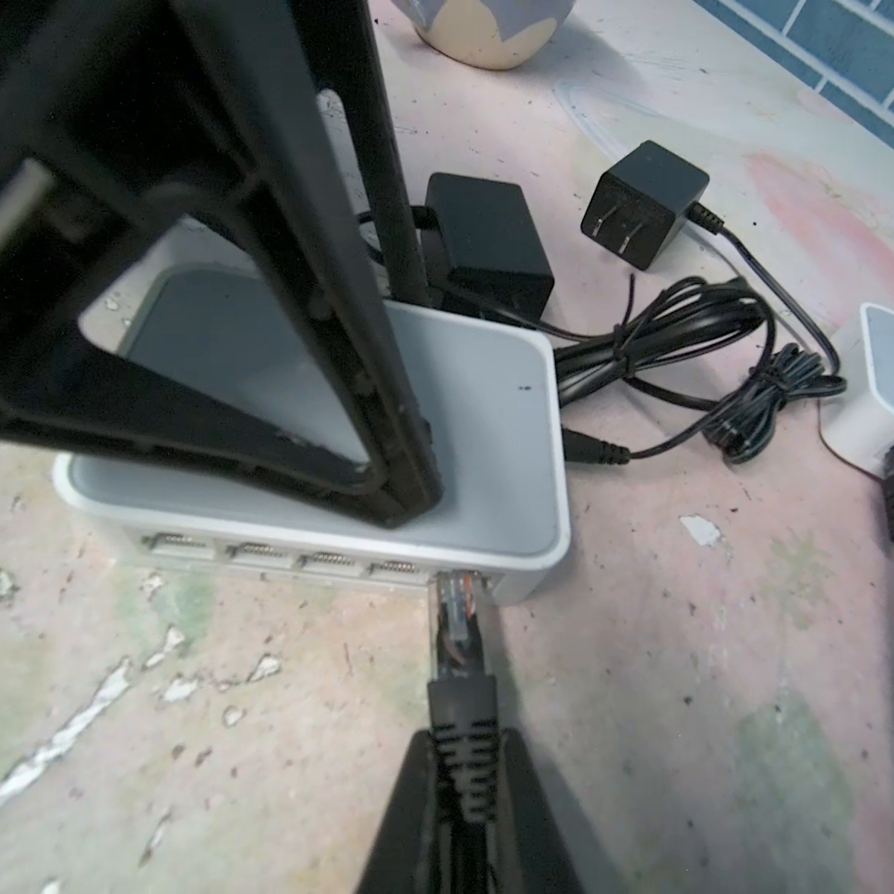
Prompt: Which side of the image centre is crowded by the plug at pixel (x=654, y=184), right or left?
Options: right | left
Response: right

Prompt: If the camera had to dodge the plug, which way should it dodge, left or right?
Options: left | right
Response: left

